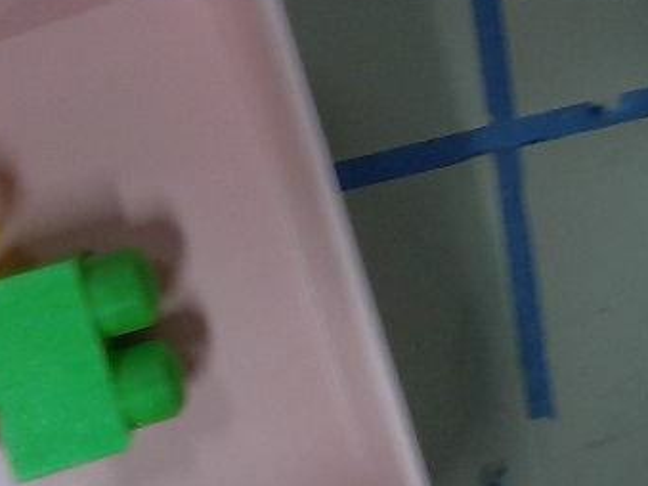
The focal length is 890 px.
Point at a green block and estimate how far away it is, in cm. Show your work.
Position in the image: (67, 393)
Opposite edges: (45, 266), (104, 456)
Size in pixels = √((104 − 45)² + (456 − 266)²) = 199 px
Actual size ≈ 6.2 cm
Distance = focal length × actual size ÷ size in pixels = 890 × 6.2 ÷ 199 = 27.7 cm
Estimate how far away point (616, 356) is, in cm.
32.5
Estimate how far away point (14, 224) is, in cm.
29.6
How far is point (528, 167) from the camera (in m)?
0.307
